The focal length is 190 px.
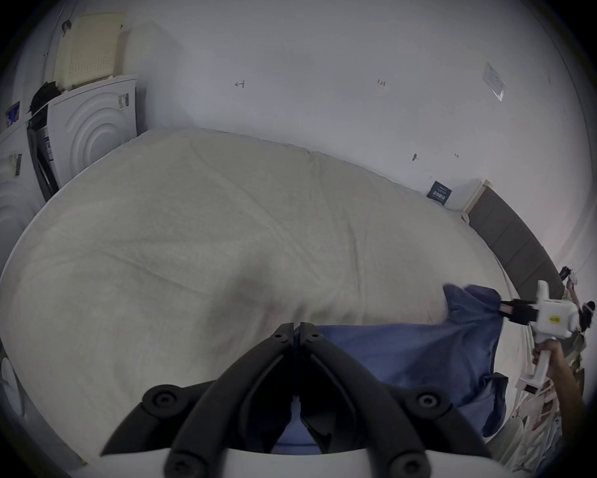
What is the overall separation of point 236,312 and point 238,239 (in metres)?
0.135

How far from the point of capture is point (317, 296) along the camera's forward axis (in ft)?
0.929

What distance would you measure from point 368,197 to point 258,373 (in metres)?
0.640

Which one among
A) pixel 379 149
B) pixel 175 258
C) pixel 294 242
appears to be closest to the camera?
pixel 175 258

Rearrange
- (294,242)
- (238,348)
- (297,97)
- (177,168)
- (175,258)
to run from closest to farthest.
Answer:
(238,348), (175,258), (294,242), (177,168), (297,97)

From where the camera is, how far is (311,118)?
785mm

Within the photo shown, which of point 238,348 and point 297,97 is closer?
point 238,348

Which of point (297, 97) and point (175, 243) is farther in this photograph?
point (297, 97)

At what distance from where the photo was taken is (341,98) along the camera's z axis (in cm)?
70.5

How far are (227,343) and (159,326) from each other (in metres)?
0.096

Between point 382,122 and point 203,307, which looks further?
point 382,122

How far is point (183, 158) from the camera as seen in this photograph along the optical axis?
0.481m

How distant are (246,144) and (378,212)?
0.575m

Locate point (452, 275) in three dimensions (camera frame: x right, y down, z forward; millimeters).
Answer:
(482, 109, 443)

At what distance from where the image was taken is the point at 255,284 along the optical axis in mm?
270

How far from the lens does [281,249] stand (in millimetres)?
331

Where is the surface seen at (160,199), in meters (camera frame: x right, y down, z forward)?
(-0.306, -0.090, 0.333)

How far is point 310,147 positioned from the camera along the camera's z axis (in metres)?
0.885

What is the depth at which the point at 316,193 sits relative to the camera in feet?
1.694

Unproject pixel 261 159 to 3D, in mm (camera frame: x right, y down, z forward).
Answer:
(-125, -272, 594)

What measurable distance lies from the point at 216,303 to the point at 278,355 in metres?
0.192

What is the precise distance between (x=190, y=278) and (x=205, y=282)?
0.078ft

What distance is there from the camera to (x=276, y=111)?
0.767 m
